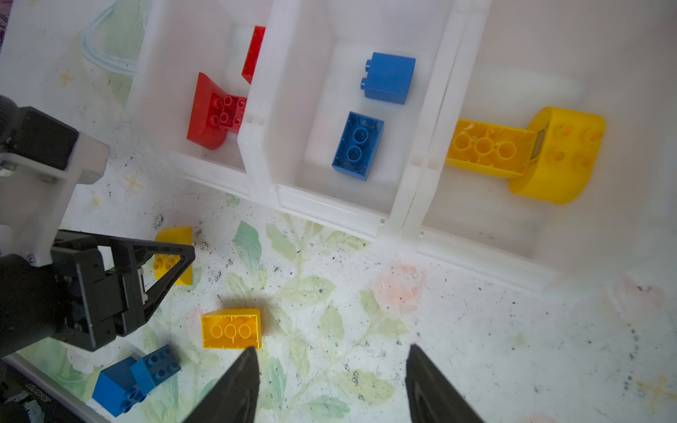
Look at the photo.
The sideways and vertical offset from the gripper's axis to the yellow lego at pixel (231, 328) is 9.9 cm left and 10.7 cm down.
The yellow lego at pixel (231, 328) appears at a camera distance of 23.7 cm.
